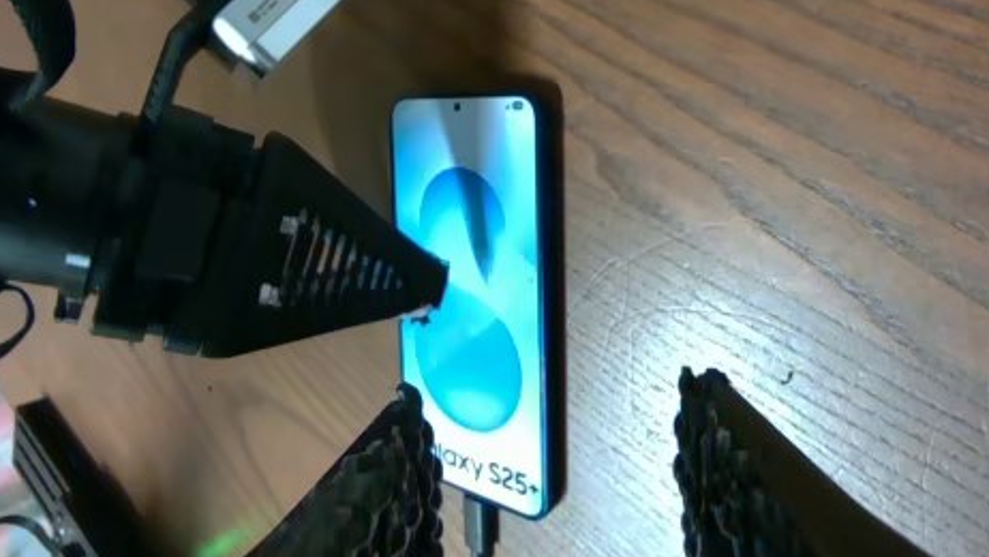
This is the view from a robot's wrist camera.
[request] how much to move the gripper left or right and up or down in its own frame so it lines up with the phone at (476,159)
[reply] left: 2.2 centimetres, then down: 2.3 centimetres
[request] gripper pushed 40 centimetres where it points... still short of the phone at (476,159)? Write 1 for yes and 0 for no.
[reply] 0
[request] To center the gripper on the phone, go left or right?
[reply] left
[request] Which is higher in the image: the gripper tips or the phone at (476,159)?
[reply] the phone at (476,159)
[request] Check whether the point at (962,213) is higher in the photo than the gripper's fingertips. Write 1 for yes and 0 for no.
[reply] 1
